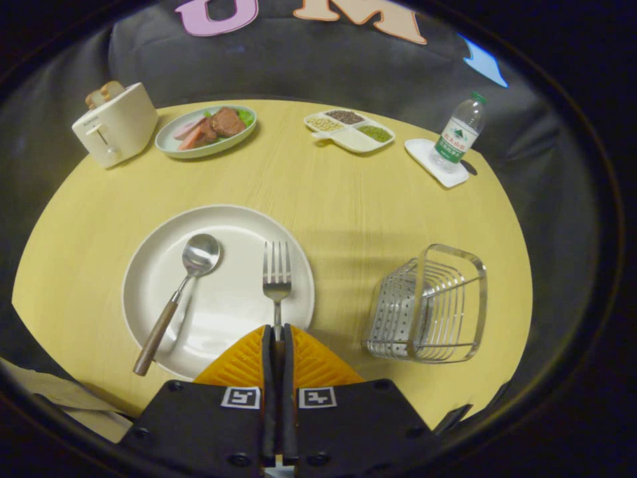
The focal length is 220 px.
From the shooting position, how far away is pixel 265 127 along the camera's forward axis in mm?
386

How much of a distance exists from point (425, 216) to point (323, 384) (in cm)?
31.6

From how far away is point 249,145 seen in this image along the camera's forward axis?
0.348 meters

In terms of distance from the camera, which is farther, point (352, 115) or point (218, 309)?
point (352, 115)

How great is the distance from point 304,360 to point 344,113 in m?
0.534

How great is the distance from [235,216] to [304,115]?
0.355 metres

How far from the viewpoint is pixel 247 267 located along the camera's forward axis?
0.234 metres

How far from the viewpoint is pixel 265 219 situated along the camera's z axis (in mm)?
242

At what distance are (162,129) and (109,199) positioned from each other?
0.200 meters

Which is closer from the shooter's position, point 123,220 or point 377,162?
point 123,220

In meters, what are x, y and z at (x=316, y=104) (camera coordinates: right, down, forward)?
(0.013, -0.410, 0.477)

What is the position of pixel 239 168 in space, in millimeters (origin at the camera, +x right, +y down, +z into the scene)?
(-122, -133, 317)

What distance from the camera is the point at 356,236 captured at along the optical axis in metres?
0.285

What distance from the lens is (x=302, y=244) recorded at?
0.885ft

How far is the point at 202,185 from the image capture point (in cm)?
29.3

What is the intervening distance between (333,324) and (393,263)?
0.118m

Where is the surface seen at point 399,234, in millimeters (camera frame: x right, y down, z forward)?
(116, -8, 295)

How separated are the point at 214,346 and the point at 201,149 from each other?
329 mm

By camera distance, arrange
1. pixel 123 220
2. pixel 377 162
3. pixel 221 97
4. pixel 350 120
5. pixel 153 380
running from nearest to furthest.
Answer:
pixel 153 380 → pixel 123 220 → pixel 377 162 → pixel 350 120 → pixel 221 97

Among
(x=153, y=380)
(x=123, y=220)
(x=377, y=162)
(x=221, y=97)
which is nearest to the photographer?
(x=153, y=380)

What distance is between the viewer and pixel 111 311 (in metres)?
0.176

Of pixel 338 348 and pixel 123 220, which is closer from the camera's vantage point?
pixel 338 348

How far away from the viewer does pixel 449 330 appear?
0.231m
